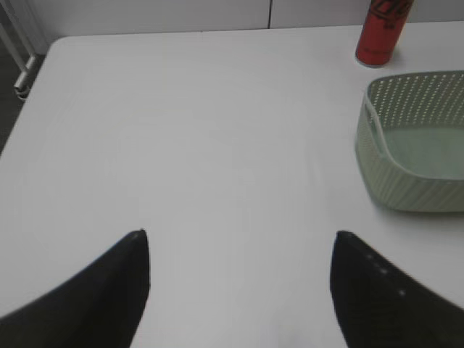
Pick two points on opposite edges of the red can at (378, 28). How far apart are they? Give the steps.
Physical span ≈ 5.8 cm
Endpoints: (364, 23), (399, 36)
Apparent span = √((399 − 364)² + (36 − 23)²) = 37 px
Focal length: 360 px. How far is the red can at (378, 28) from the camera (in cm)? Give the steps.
Distance = focal length × physical span / apparent span = 360 × 5.8 / 37 = 56.4 cm
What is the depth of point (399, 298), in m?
0.078
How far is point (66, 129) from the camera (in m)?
0.507
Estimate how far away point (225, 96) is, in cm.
56.0
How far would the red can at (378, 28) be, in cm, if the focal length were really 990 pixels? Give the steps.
Distance = focal length × physical span / apparent span = 990 × 5.8 / 37 = 155.2 cm
